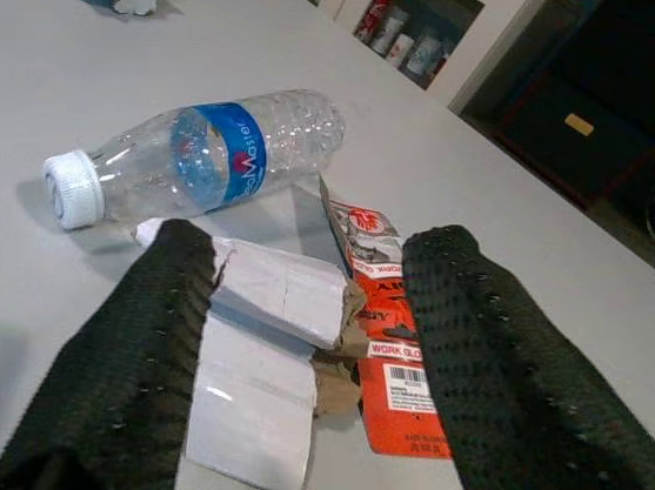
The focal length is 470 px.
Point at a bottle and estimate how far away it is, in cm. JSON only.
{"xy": [196, 160], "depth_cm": 21.2}
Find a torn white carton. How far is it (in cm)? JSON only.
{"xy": [291, 290], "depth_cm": 18.9}
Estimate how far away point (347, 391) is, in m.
0.193
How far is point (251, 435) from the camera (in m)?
0.162
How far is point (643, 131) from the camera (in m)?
0.822
